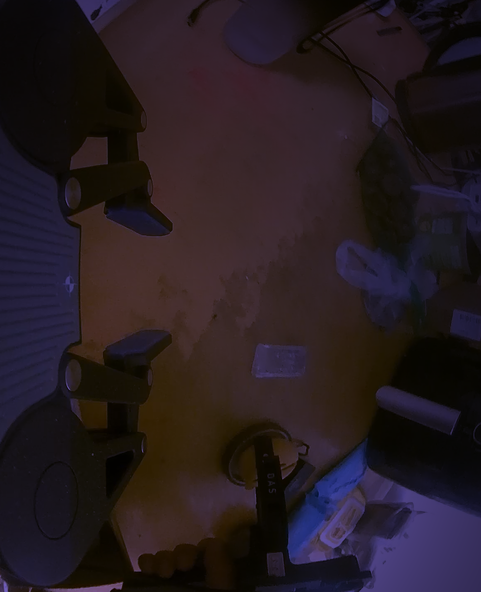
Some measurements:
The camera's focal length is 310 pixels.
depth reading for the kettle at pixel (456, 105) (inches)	13.0
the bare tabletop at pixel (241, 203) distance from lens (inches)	11.1
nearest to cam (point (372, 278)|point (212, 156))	point (212, 156)
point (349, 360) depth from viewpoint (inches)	15.5
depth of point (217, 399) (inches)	11.7
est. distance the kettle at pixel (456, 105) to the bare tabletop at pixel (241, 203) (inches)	16.2
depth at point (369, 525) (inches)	15.9
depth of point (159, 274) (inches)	10.0
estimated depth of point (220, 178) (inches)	10.6
